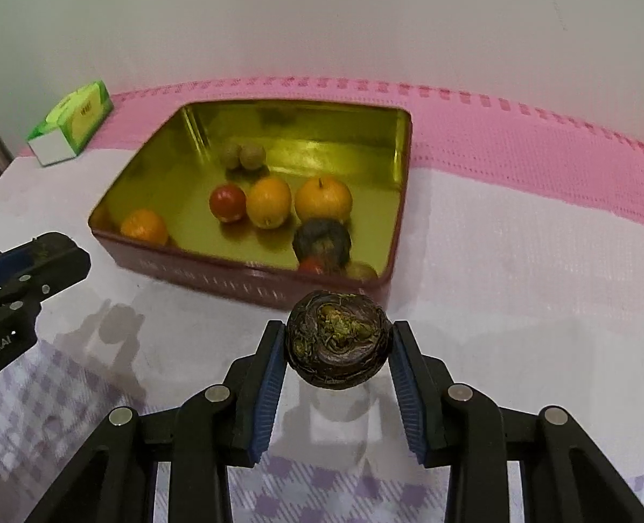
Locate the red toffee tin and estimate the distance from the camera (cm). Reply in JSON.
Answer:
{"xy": [232, 281], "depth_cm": 20.1}

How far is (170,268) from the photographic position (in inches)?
8.41

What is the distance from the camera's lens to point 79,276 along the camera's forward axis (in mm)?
146

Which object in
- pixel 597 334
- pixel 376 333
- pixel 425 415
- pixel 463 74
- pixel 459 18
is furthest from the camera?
pixel 463 74

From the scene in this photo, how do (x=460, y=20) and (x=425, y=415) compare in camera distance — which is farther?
(x=460, y=20)

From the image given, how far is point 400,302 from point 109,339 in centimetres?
21.5

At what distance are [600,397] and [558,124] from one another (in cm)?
31.0

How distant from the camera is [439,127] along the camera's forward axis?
30.9cm

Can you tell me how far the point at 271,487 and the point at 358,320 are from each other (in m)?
0.124

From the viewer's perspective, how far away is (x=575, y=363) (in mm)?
167

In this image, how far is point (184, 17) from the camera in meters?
0.338

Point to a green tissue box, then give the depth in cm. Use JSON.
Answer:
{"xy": [73, 123], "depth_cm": 34.6}

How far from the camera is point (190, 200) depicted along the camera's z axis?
28.3cm

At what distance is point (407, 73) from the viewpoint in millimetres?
347

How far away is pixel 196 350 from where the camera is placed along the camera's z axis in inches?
8.00

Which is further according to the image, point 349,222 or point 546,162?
point 546,162

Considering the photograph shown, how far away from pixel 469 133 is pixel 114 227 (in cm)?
35.4

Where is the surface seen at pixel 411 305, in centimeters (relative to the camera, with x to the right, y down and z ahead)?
(5.7, 2.8, 20.8)

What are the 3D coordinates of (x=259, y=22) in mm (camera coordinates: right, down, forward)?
(-82, -298, 333)
